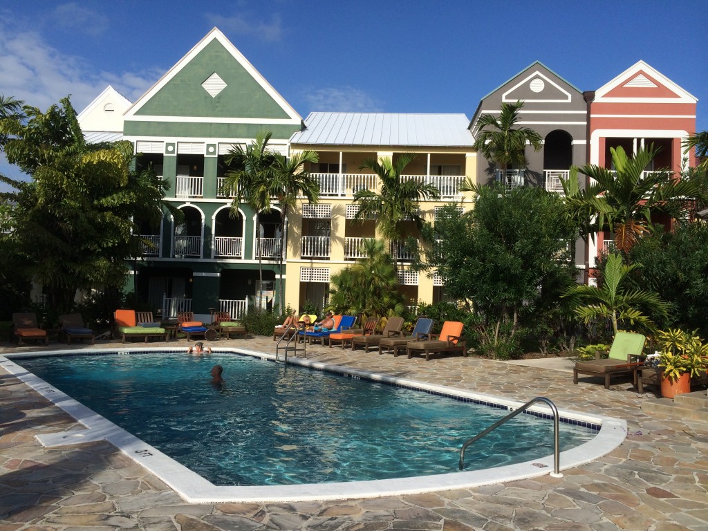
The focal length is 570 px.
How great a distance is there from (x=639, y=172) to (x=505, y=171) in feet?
29.7

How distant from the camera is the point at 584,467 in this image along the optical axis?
5.92 meters

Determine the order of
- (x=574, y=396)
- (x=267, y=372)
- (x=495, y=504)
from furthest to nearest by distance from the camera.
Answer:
(x=267, y=372)
(x=574, y=396)
(x=495, y=504)

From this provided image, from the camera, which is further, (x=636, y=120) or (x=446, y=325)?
(x=636, y=120)

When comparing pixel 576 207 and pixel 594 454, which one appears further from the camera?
pixel 576 207

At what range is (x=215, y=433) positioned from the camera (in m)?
7.97

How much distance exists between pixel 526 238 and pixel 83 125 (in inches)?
1119

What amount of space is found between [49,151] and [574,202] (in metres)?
16.0

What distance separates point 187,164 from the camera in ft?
89.1

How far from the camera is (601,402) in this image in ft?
31.3

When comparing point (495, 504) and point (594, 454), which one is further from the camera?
point (594, 454)

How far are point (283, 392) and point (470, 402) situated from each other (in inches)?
141

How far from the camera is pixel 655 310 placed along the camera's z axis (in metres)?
12.7

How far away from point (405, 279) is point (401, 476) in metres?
17.6

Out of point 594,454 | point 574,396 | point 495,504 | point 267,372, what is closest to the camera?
point 495,504

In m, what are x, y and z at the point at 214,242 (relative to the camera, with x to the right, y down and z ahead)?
(-6.15, -1.02, 24.98)

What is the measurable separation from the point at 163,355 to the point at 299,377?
5.47 meters

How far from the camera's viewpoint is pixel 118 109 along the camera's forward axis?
3338 cm

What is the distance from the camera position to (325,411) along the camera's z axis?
9.41m

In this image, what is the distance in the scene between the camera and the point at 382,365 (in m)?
14.2

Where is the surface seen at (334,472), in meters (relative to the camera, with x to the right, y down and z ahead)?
(-0.22, 2.35, 6.43)

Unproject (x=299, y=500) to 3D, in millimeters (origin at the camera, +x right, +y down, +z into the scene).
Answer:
(-456, 1976, 4750)

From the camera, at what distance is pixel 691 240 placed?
12.5 metres
